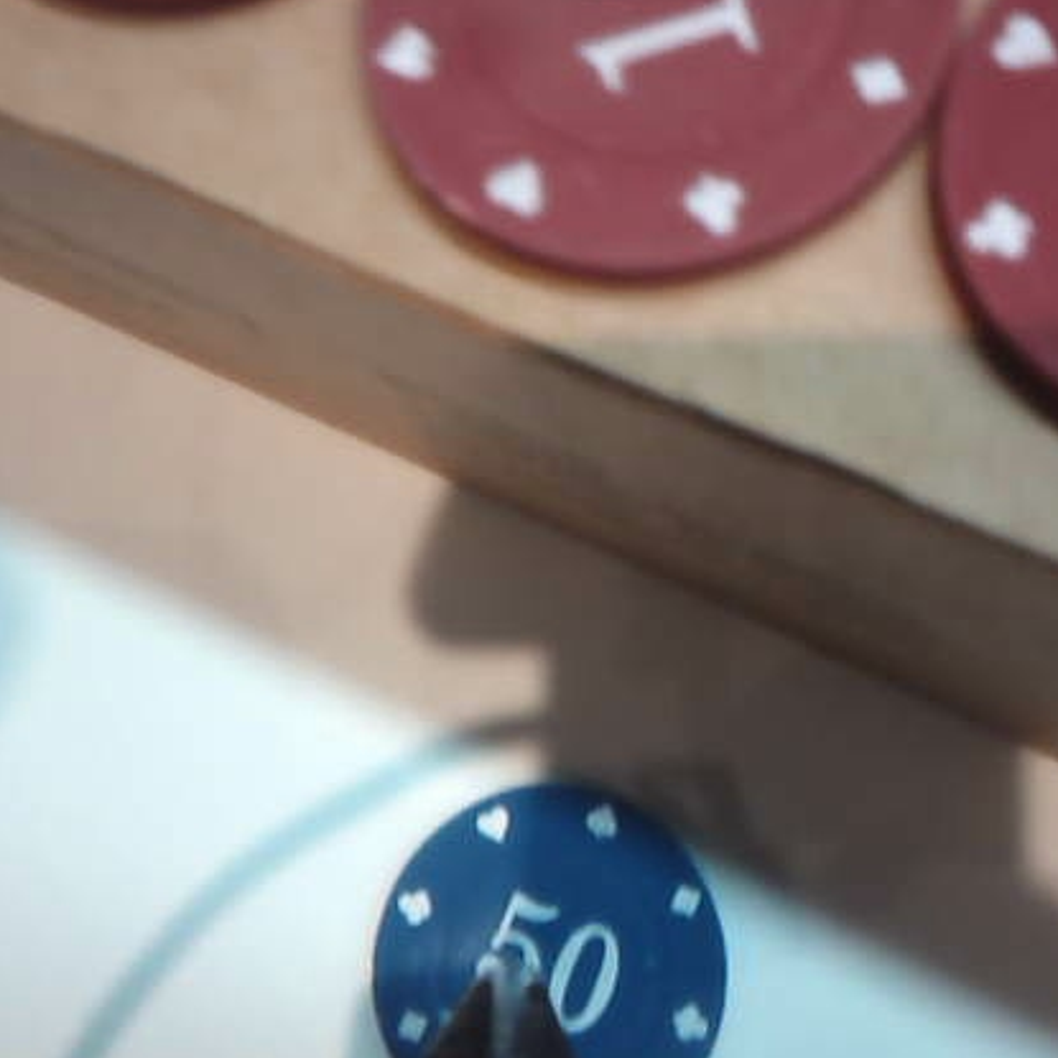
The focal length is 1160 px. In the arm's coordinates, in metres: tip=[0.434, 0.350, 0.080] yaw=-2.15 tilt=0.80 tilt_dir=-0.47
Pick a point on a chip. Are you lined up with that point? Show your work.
Chip: pixel (633, 103)
Spot straight below the gripper: (572, 943)
Offset right in the picture ~ 0.013 m
Offset up in the picture ~ 0.057 m
Picture right, in the arm's axes = (cos(yaw), sin(yaw)) = (cos(-2.15), sin(-2.15)) = (-0.547, -0.837)
Picture up, in the arm's axes = (-sin(yaw), cos(yaw)) = (0.837, -0.547)
Move = offset right * picture right + offset up * picture up = 0.013 * (-0.547, -0.837) + 0.057 * (0.837, -0.547) = (0.041, -0.042) m
Goal = tip + move = (0.434, 0.350) + (0.041, -0.042) = (0.475, 0.308) m
Length of the move = sqrt(0.041**2 + (-0.042)**2) = 0.059 m
Lined up (within 0.02 m)? 0.059 >= 0.02, so no
